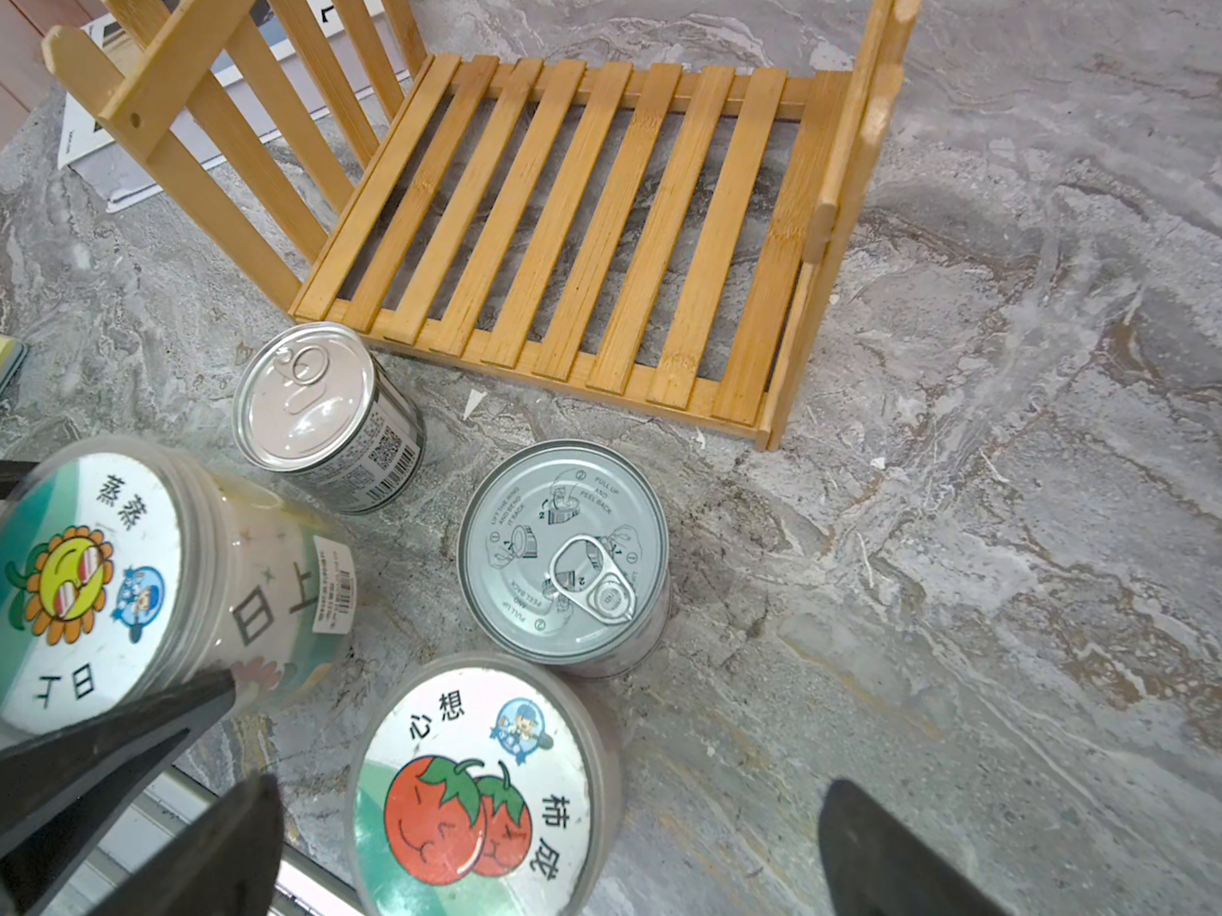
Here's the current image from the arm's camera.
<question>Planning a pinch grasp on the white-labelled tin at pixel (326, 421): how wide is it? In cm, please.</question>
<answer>6.2 cm</answer>
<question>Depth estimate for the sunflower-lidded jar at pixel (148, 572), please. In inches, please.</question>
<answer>6.4 in</answer>
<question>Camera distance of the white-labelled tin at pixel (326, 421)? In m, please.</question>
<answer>0.272 m</answer>
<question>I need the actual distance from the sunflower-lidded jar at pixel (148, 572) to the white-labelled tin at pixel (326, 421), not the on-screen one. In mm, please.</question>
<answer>122 mm</answer>
